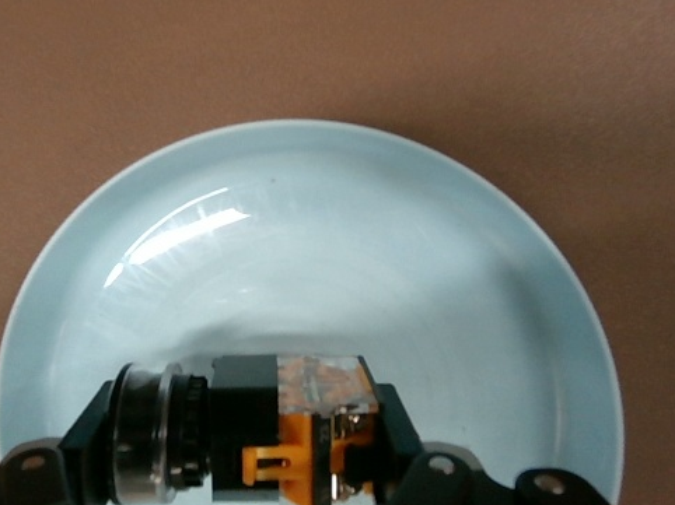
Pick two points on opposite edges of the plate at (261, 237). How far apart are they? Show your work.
Actual span ≈ 16.9 cm
Edges: (27, 279), (598, 321)
Span in the image = √((598 − 27)² + (321 − 279)²) = 573 px
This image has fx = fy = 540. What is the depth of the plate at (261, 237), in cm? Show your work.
Distance = focal length × actual span ÷ span in the image = 540 × 16.9 ÷ 573 = 15.9 cm
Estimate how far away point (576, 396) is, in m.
0.159
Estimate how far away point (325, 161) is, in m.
0.164
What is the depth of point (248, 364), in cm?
14.8
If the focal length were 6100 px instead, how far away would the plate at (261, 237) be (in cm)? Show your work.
Distance = focal length × actual span ÷ span in the image = 6100 × 16.9 ÷ 573 = 179.9 cm
